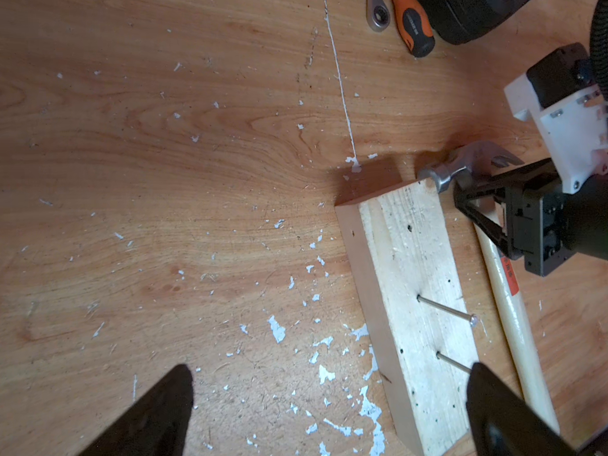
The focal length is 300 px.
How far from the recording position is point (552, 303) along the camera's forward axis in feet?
1.184

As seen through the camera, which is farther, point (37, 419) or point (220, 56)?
point (220, 56)

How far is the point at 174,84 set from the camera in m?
0.208

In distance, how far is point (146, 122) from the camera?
20.2cm

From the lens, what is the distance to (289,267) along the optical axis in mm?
237

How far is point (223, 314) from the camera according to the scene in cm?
21.9

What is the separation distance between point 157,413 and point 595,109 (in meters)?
0.264

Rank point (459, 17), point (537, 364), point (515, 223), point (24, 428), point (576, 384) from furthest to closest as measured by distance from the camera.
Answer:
point (576, 384), point (537, 364), point (459, 17), point (515, 223), point (24, 428)

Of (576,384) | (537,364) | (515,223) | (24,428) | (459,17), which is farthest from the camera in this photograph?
(576,384)

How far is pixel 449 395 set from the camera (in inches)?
9.61

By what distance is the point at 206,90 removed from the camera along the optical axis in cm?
21.5

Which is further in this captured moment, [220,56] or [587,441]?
[587,441]

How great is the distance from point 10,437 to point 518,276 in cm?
44.1

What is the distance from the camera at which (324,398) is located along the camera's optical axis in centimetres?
24.6

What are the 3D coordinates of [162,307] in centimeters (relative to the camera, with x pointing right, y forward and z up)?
(-9.0, 20.5, -4.7)

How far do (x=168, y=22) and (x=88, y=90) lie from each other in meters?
0.067

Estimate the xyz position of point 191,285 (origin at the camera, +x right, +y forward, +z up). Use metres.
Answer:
(-0.075, 0.212, -0.035)

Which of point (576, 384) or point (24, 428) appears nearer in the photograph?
point (24, 428)

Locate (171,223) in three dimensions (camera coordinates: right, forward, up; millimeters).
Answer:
(-87, 207, 4)

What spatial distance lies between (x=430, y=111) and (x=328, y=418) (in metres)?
0.279

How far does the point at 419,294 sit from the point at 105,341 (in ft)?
0.703

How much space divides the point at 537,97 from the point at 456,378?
0.210 meters

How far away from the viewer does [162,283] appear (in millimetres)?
205
